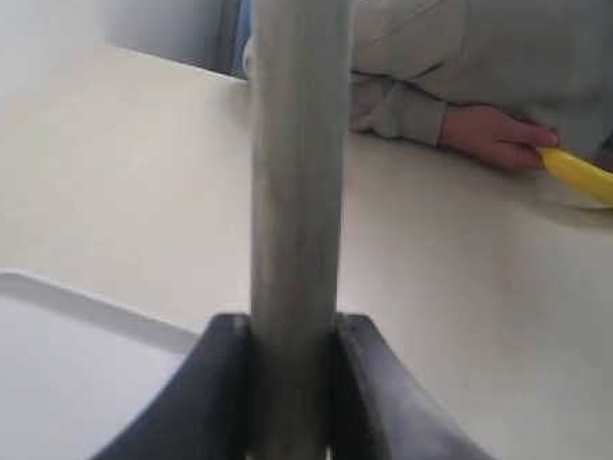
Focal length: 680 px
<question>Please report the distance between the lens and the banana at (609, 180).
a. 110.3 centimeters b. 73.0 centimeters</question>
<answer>b. 73.0 centimeters</answer>
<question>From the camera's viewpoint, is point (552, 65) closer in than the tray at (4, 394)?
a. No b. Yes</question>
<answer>a. No</answer>
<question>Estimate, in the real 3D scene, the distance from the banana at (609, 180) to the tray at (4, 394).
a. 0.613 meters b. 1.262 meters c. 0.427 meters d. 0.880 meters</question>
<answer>a. 0.613 meters</answer>
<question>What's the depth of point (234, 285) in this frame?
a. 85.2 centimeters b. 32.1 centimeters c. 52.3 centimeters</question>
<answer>c. 52.3 centimeters</answer>
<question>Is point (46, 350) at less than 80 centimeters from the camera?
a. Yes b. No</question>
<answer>a. Yes</answer>
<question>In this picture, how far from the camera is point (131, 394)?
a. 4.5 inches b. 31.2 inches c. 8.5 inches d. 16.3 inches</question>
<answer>d. 16.3 inches</answer>
